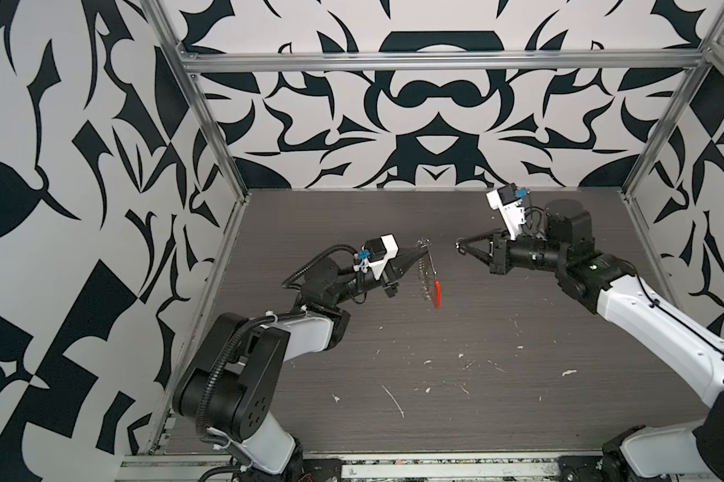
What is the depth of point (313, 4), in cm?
87.4
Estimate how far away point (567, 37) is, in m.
0.94
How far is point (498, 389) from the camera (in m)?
0.87
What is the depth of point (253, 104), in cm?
106.0
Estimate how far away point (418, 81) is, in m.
1.03
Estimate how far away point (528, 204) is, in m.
0.68
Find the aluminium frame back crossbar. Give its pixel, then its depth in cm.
(687, 61), 96.5 cm
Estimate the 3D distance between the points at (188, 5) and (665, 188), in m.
1.24
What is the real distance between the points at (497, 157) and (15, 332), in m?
1.08
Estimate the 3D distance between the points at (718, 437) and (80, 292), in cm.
92.7
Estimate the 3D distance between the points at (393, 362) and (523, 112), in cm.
72.0
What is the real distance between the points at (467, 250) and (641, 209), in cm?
78.8
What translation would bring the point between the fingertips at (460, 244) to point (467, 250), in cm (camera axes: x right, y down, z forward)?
1.3, 1.1, -1.1
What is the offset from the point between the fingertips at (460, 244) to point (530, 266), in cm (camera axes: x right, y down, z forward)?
11.0, 3.5, -7.9
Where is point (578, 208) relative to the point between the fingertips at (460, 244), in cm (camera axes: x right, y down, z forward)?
16.2, -5.8, -14.7
